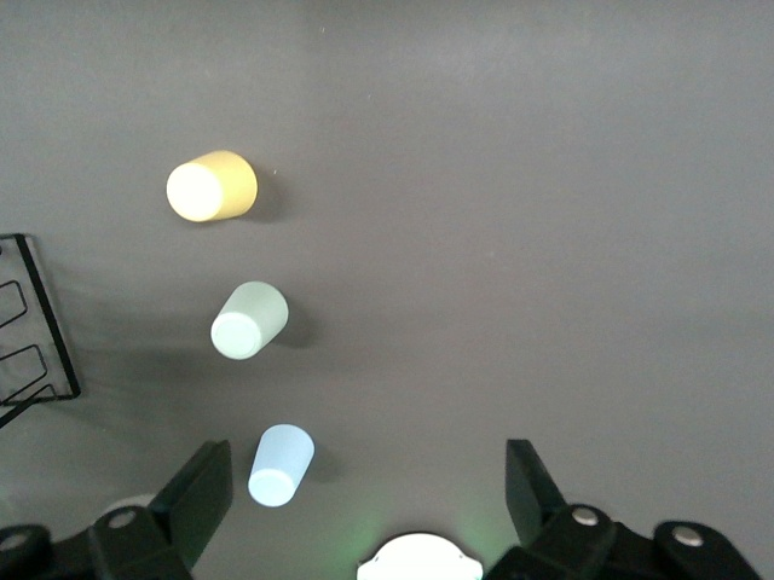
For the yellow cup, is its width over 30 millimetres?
Yes.

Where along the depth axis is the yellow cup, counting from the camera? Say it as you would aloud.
Four hundred sixty-one millimetres.

